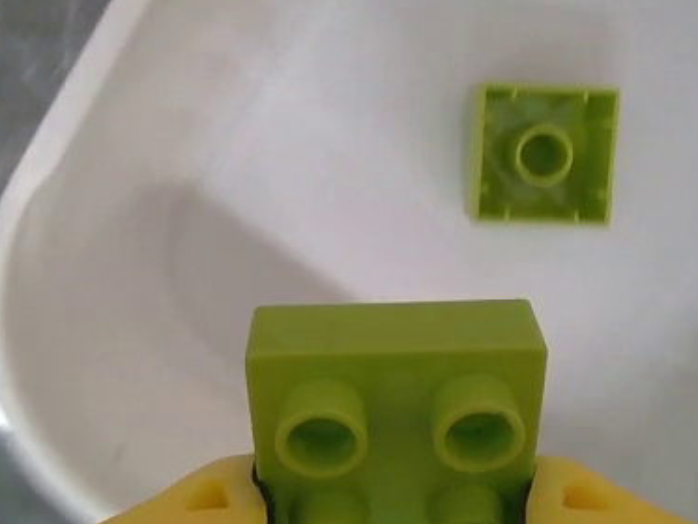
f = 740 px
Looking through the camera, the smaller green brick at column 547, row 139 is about 0.168 meters away.
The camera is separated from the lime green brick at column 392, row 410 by 0.079 meters.
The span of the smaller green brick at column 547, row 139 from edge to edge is 0.031 meters.
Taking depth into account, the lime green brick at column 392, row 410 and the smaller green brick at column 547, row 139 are 0.104 meters apart.
